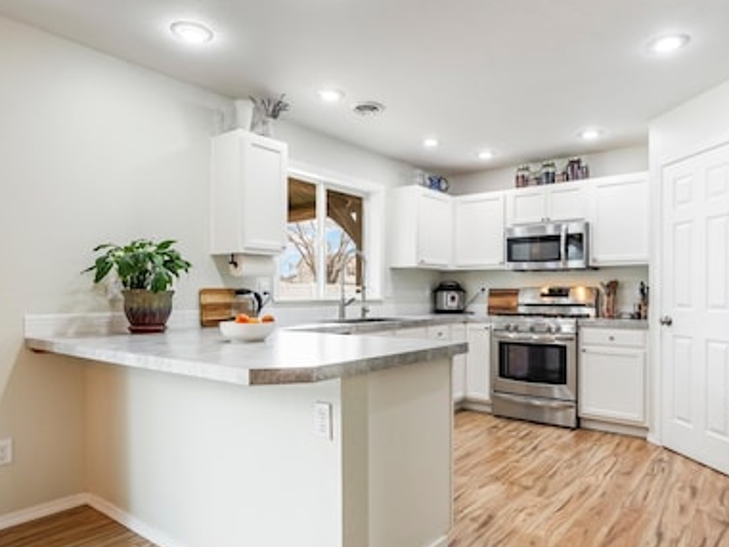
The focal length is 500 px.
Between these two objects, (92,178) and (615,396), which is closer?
(92,178)

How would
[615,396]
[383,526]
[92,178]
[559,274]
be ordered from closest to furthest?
1. [383,526]
2. [92,178]
3. [615,396]
4. [559,274]

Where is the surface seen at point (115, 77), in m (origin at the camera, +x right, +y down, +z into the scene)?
(-1.38, -1.09, 3.02)

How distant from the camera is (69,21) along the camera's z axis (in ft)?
8.67

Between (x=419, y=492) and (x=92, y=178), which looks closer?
(x=419, y=492)

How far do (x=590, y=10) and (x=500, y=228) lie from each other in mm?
2707

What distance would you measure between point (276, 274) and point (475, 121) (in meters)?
1.93

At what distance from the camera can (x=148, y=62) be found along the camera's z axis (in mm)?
3061

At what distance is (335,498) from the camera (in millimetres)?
1539

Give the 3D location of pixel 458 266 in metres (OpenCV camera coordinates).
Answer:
(1.00, -0.06, 5.20)

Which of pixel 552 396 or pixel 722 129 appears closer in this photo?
pixel 722 129

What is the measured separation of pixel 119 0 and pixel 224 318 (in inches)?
71.8

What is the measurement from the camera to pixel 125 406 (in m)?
2.50

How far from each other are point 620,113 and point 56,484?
14.0 feet

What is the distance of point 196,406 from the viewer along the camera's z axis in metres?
2.10

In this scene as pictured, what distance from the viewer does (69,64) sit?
283cm

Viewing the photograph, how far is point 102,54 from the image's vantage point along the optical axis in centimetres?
296

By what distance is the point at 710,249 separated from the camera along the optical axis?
303 centimetres

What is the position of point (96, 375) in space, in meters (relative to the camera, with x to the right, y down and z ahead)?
(-1.38, 0.54, 2.71)

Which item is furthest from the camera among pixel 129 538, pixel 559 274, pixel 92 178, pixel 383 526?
pixel 559 274

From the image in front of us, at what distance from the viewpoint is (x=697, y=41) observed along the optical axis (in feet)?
8.47

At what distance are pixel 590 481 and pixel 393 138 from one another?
3043mm

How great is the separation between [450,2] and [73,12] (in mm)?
1763
